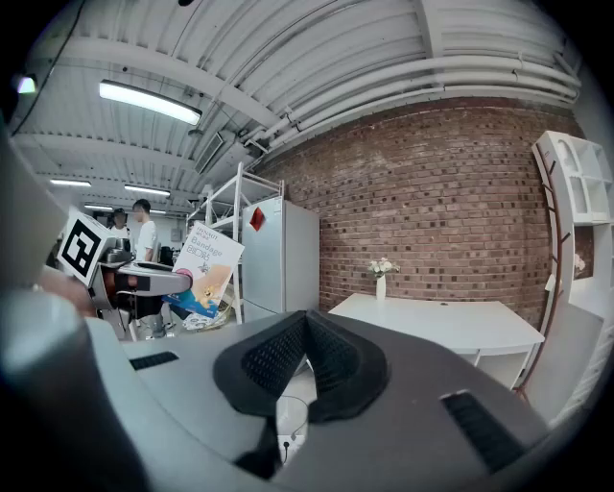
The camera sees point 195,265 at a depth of 0.2 metres.
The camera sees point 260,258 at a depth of 1.1 metres.
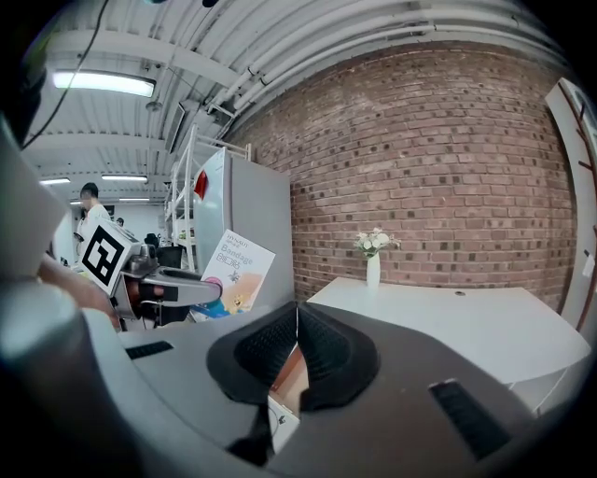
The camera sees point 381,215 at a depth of 0.8 metres.
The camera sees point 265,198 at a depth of 0.9 metres.
